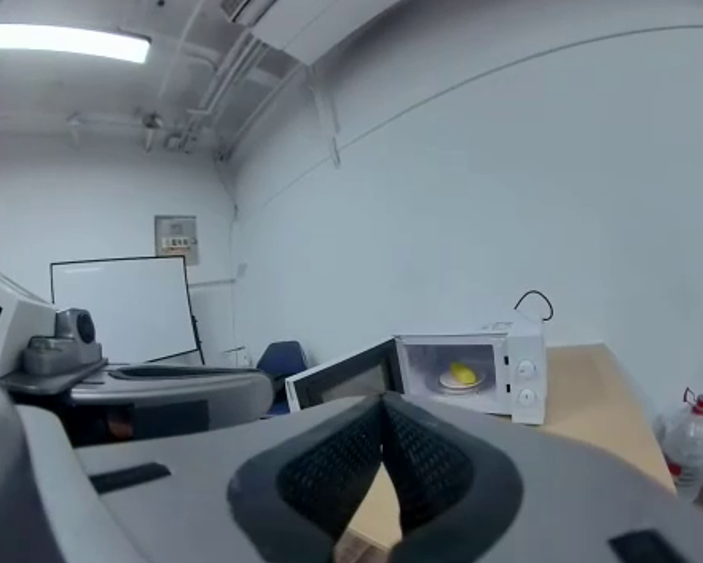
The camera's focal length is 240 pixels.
So which is further, the point at (428, 107) or the point at (192, 303)? The point at (192, 303)
Order the point at (313, 114) and the point at (227, 249) by distance to the camera: which is closest? The point at (313, 114)
How far off is the point at (426, 263) from whoever took this picture? Answer in m. 1.14 meters
how much further back is the point at (267, 359) compared to the point at (400, 439)
Answer in m. 1.65 meters
How far are the point at (426, 263) and the point at (428, 107) from each other? Answer in m. 0.82 meters
